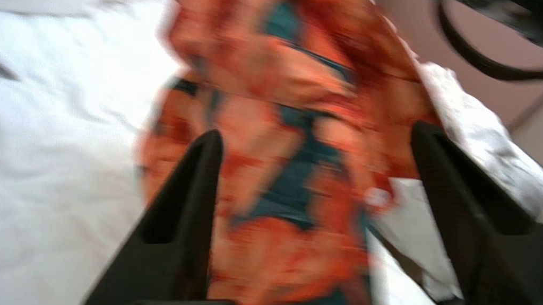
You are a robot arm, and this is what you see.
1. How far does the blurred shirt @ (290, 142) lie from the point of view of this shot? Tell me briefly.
Roughly 148 mm.
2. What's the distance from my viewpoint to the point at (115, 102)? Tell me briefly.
671 mm.
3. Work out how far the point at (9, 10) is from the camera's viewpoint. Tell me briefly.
Maybe 715 mm.
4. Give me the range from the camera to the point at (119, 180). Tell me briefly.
Its depth is about 546 mm.
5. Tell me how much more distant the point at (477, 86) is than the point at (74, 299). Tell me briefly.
by 2131 mm
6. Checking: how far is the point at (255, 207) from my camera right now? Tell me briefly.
Its depth is about 155 mm.
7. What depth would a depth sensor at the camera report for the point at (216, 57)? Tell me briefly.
It's 177 mm away.
